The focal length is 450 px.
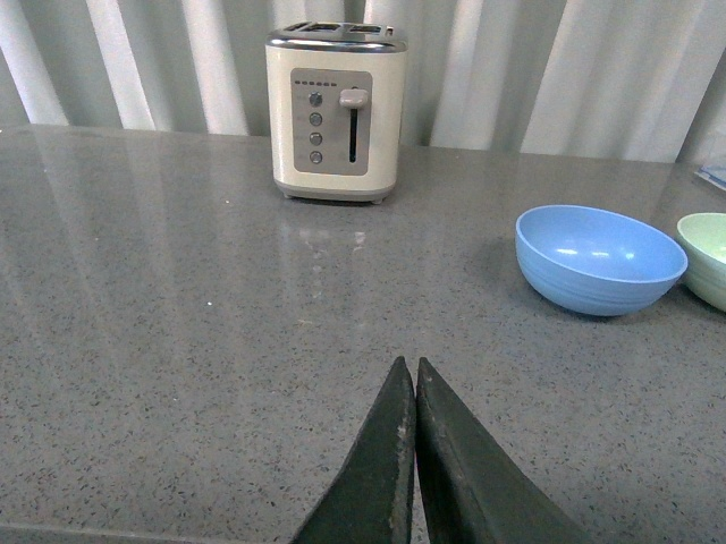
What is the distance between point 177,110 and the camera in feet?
2.664

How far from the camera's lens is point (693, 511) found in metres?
0.238

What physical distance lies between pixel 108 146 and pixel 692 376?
32.04 inches

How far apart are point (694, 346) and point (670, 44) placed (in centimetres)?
56.9

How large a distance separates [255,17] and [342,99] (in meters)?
0.370

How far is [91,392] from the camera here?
0.290 m

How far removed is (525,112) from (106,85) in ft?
2.382

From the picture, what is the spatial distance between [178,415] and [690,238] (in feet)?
1.533

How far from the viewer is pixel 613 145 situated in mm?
774

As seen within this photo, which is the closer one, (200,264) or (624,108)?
(200,264)

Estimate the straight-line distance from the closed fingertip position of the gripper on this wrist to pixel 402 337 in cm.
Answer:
24.8

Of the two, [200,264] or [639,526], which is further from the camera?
[200,264]

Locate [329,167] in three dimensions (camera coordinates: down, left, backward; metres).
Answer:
(-0.127, 0.037, -0.516)

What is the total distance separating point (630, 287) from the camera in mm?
325

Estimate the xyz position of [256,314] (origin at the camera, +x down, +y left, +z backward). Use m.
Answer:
(0.029, 0.085, -0.365)

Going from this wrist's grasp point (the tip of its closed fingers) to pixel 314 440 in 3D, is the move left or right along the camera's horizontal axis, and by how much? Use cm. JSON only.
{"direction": "left", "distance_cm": 3.7}

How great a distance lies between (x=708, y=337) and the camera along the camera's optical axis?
362 millimetres

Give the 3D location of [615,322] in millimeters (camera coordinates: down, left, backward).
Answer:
(36, -210, -374)

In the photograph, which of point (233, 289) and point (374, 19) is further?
point (374, 19)

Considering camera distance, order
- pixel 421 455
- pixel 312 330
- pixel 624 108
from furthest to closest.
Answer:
pixel 624 108 > pixel 312 330 > pixel 421 455

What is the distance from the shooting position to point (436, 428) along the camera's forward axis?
7.6 cm

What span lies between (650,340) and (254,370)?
30.6 centimetres

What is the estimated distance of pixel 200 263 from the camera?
0.428 metres

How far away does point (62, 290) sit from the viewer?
1.256 ft

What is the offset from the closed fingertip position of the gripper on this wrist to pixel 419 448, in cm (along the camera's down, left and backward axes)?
(1.1, -0.2, 1.6)

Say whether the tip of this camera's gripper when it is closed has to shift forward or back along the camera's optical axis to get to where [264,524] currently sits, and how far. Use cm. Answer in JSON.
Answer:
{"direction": "forward", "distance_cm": 12.2}

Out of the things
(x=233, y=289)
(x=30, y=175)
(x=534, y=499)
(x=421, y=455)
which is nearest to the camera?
(x=534, y=499)
